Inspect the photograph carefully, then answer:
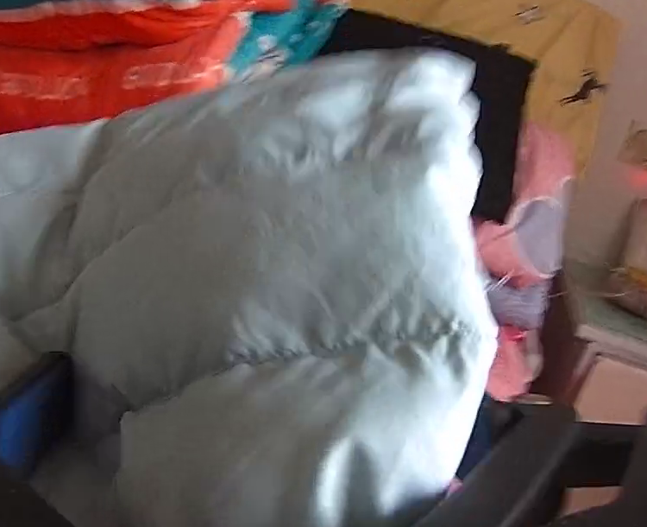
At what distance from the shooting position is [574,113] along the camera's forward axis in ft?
3.518

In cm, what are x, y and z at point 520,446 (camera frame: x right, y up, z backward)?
(2.8, -2.6, -8.5)

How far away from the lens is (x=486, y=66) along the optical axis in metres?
0.934

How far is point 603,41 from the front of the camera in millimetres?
1078

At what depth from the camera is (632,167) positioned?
3.813 ft

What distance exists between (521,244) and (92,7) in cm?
63.8

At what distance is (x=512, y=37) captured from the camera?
108.1 centimetres

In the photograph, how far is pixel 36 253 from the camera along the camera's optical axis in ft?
0.524

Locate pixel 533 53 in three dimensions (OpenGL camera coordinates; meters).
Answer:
(0.388, 0.373, -1.073)

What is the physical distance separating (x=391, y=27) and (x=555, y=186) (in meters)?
0.348

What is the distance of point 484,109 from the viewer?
35.13 inches

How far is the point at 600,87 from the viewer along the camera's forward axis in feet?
3.547

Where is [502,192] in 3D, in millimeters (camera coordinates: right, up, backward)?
(243, 93, -837)

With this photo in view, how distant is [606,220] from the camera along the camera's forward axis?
1198mm
